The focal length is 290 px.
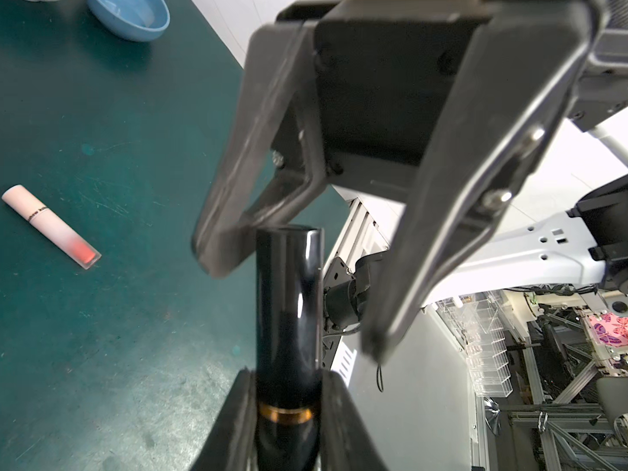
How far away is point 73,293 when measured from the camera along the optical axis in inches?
10.12

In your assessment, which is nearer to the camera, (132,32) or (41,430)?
(41,430)

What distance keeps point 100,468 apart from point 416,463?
19.51 inches

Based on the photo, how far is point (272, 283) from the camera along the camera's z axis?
80 mm

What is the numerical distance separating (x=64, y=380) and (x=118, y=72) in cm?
35.5

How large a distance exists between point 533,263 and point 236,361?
13.88 inches

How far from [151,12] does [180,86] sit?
0.110m

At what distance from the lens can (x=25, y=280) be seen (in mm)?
234

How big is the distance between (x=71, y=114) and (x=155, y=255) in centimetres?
18.0

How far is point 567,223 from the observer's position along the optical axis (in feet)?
1.087

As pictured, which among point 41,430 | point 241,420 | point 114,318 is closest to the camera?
point 241,420

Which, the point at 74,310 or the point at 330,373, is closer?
the point at 330,373

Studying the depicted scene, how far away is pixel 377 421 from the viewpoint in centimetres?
49.6

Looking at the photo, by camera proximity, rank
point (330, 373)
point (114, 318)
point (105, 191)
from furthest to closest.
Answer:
point (105, 191)
point (114, 318)
point (330, 373)

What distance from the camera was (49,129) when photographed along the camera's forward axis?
284mm

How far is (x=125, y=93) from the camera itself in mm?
365

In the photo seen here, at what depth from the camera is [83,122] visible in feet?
1.026

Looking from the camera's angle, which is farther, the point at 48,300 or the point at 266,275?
the point at 48,300

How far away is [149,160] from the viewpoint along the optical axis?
0.358m

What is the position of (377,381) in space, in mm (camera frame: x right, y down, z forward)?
(105, 232, 517)

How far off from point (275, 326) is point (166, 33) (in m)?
0.564

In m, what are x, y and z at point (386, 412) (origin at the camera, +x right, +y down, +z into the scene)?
(0.120, 0.282, 0.519)

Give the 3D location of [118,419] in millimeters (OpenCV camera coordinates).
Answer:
(-177, 155, 253)
